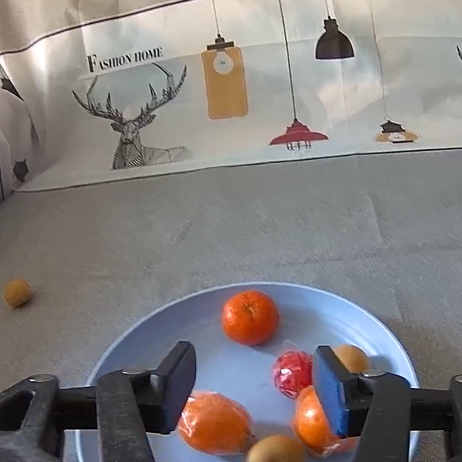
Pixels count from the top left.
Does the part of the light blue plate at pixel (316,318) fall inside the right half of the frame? yes
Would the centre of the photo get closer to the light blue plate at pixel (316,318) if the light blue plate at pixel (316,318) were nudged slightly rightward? no
